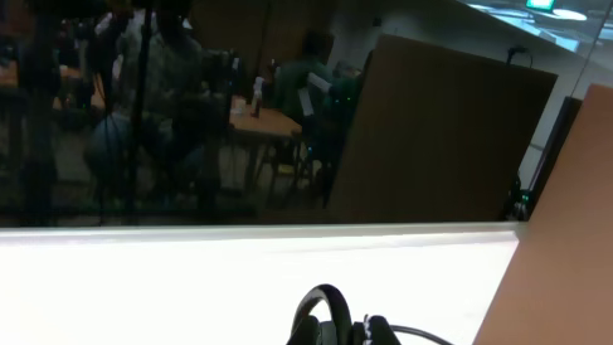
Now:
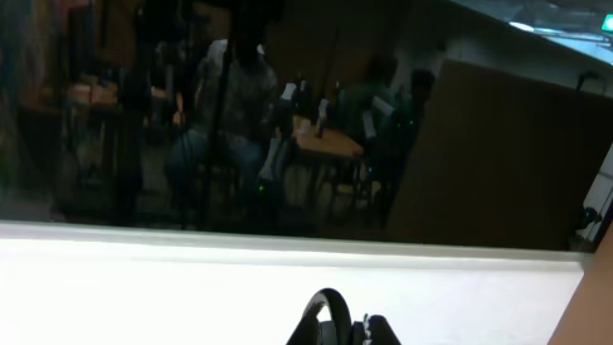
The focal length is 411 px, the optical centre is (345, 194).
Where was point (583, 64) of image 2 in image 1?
[513, 38]
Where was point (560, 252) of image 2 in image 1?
[497, 223]
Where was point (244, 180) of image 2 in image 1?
[176, 165]
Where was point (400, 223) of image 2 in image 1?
[344, 202]
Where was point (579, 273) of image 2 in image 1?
[514, 242]
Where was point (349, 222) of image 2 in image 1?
[291, 204]
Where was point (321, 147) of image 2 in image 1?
[258, 128]
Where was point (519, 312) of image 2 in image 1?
[461, 282]
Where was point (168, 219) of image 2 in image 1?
[92, 212]
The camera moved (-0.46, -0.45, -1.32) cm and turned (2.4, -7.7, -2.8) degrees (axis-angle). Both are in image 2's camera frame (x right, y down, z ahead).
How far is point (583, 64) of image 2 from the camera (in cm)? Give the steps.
Match in image 1: (513, 38)
Lens distortion: small
Corrected for the turn = (513, 38) rotated by (-2.4, 7.7, 2.8) degrees = (586, 58)
Shift in y = 58 - 64 = -6 px, too small to triangulate
Depth by eye ≈ 83.0 cm
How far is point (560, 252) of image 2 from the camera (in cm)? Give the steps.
Match in image 1: (497, 223)
Lens distortion: small
Corrected for the turn = (497, 223) rotated by (-2.4, 7.7, 2.8) degrees = (562, 252)
Shift in x = 562 - 560 = 2 px, too small to triangulate
Depth by eye ≈ 101.9 cm
